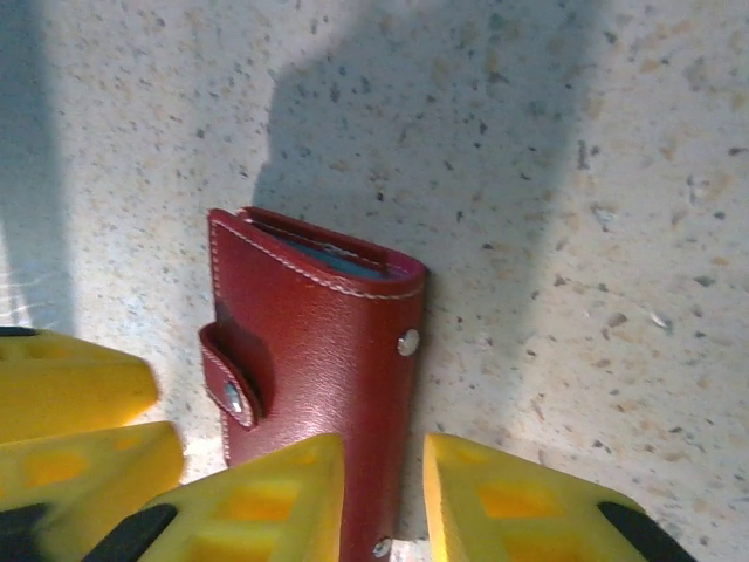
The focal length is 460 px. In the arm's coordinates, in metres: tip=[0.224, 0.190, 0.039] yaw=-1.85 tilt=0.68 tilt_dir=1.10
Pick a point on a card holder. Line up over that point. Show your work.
Card holder: pixel (310, 342)
Spot straight below the gripper: (458, 390)
Offset right in the picture ≈ -0.031 m
Offset up in the picture ≈ 0.013 m
Picture right, in the arm's axes = (cos(yaw), sin(yaw)) = (cos(-1.85), sin(-1.85)) = (-0.276, -0.961)
Picture up, in the arm's axes = (-sin(yaw), cos(yaw)) = (0.961, -0.276)
Move = offset right × picture right + offset up × picture up = -0.031 × (-0.276, -0.961) + 0.013 × (0.961, -0.276) = (0.021, 0.026) m
New position = tip + move = (0.224, 0.190) + (0.021, 0.026) = (0.245, 0.216) m
Distance to move = √(0.021² + 0.026²) = 0.033 m
Lined up before moving (within 0.02 m)? 0.033 ≥ 0.02, so no
